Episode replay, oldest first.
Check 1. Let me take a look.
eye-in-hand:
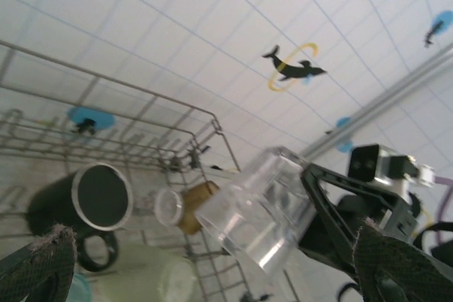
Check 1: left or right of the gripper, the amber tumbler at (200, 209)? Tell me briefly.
Looks like left.
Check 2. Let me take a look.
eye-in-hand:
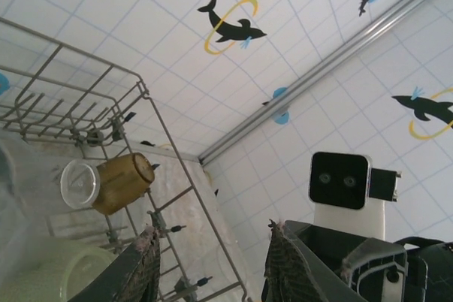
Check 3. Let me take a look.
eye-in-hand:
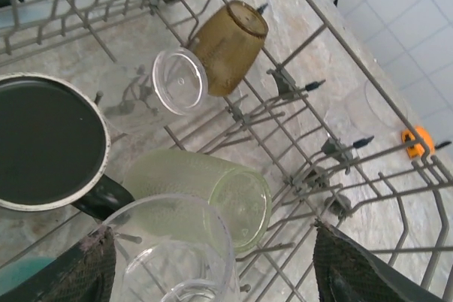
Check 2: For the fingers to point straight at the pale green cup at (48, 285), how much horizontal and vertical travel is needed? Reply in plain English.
138 mm to the left and 146 mm down to line up with the pale green cup at (48, 285).
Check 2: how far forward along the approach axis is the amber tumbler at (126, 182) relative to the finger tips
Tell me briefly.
Roughly 257 mm.
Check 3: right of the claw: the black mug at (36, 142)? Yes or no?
No
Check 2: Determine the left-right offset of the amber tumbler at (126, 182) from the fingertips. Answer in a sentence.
My estimate is 118 mm to the left.
